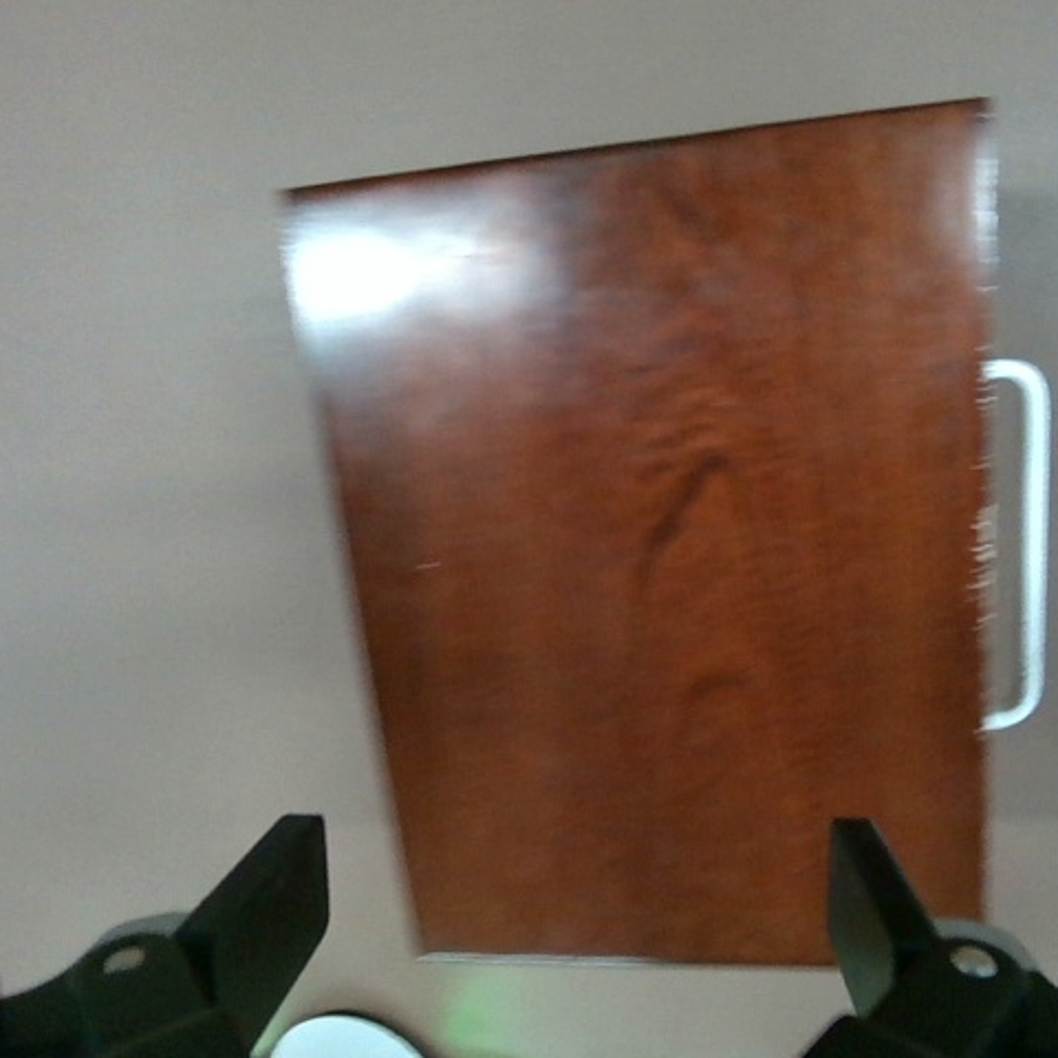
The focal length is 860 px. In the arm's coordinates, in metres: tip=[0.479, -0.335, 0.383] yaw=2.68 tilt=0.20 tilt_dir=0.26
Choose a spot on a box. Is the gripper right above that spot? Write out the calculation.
Box: at (671, 532)
Spot straight below the gripper: (672, 596)
Error right in the picture ≈ -0.001 m
Error up in the picture ≈ 0.026 m
Picture right, in the arm's axes = (cos(yaw), sin(yaw)) = (cos(2.68), sin(2.68)) = (-0.895, 0.445)
Picture up, in the arm's axes = (-sin(yaw), cos(yaw)) = (-0.445, -0.895)
Move = error right × picture right + error up × picture up = -0.001 × (-0.895, 0.445) + 0.026 × (-0.445, -0.895) = (-0.011, -0.024) m
New position = tip + move = (0.479, -0.335) + (-0.011, -0.024) = (0.468, -0.359) m
Length of the move = √((-0.011)² + (-0.024)²) = 0.026 m
Lined up (within 0.02 m)? 0.026 ≥ 0.02, so no
